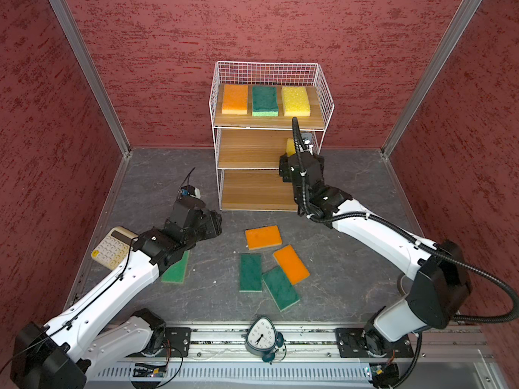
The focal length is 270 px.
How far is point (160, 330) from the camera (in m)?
0.667
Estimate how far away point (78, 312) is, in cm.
43.3
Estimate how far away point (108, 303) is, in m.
0.449
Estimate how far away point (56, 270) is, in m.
0.822
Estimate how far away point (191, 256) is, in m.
0.921
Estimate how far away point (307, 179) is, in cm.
59.3
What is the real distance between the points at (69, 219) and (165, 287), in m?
0.384
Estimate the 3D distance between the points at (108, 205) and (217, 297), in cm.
59.0
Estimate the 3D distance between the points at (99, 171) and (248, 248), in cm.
65.7
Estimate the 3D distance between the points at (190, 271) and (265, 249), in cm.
26.1
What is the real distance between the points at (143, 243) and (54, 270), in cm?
48.0
